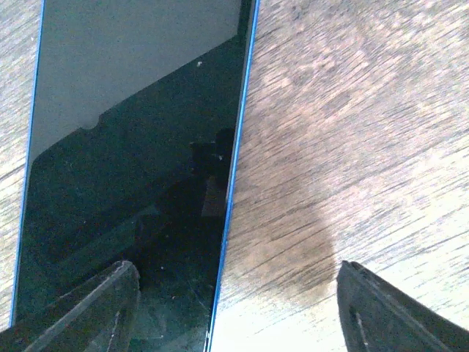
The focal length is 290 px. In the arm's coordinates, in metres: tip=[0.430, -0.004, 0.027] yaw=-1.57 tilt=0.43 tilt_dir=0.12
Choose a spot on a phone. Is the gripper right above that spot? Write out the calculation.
Phone: pixel (141, 84)
Spot straight below the gripper: (239, 268)
Gap right in the picture ≈ -0.032 m
Gap up in the picture ≈ 0.065 m
Picture right, in the arm's axes = (cos(yaw), sin(yaw)) = (cos(-1.57), sin(-1.57)) = (0.001, -1.000)
Picture up, in the arm's axes = (-sin(yaw), cos(yaw)) = (1.000, 0.001)
Move = gap right · picture right + gap up · picture up = -0.032 · (0.001, -1.000) + 0.065 · (1.000, 0.001) = (0.065, 0.032) m
Target = tip + move = (0.430, -0.004) + (0.065, 0.032) = (0.495, 0.028) m
Length of the move = √(0.065² + 0.032²) = 0.072 m
Lined up (within 0.02 m)? 0.072 ≥ 0.02, so no
